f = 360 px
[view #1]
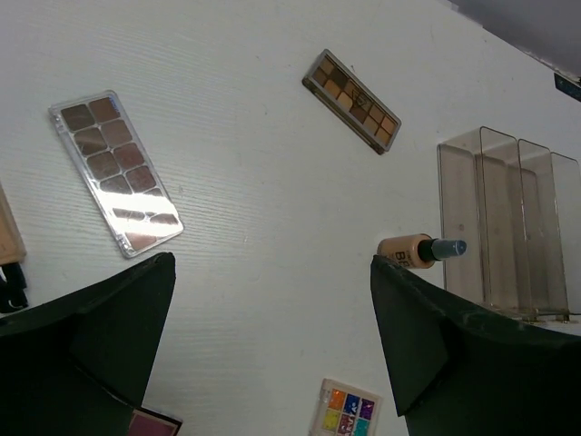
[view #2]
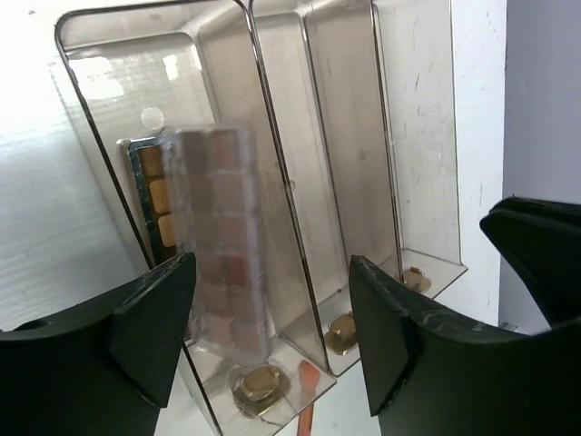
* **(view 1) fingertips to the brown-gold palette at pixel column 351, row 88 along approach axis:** 30 centimeters
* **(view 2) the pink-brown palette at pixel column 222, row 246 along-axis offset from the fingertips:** 3 centimeters
